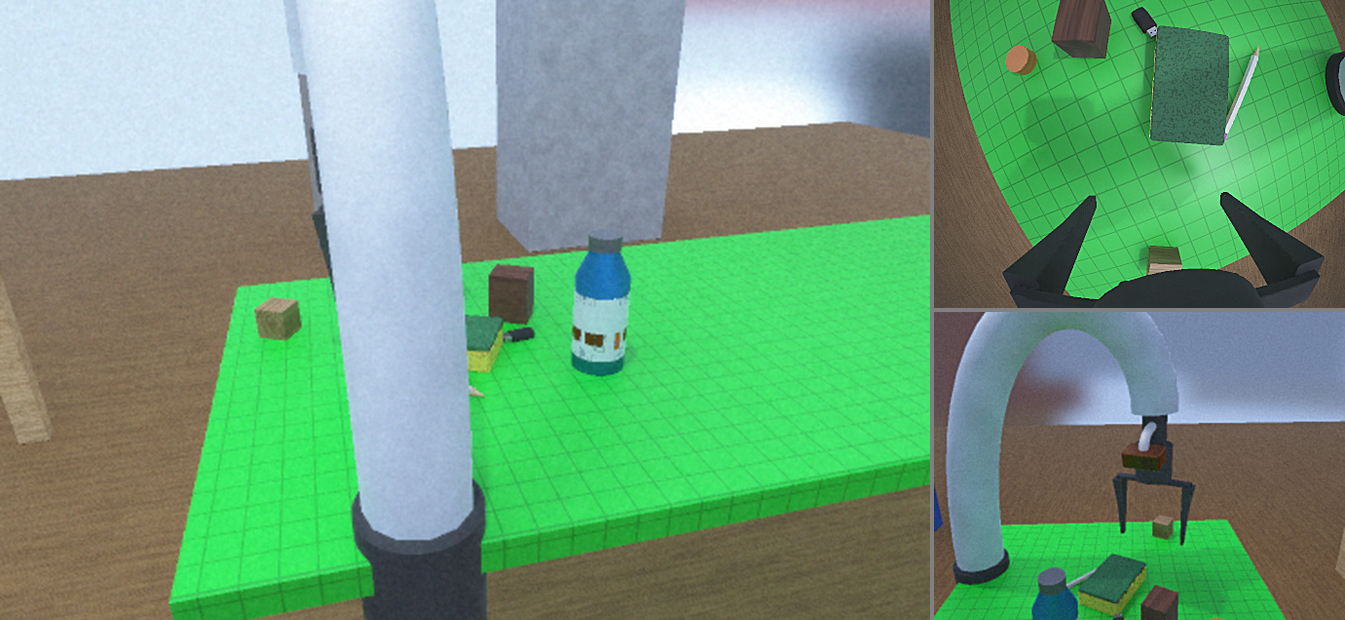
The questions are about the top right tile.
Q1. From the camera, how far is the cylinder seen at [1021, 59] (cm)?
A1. 17.4 centimetres.

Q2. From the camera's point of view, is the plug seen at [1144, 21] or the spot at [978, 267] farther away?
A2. The spot at [978, 267].

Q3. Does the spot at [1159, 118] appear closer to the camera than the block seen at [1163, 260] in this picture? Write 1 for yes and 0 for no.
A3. 1

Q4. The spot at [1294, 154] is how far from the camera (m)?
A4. 0.207 metres.

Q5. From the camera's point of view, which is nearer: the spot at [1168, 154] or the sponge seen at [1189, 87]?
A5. The sponge seen at [1189, 87].

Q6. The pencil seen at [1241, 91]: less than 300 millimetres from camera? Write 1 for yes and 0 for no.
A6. 1

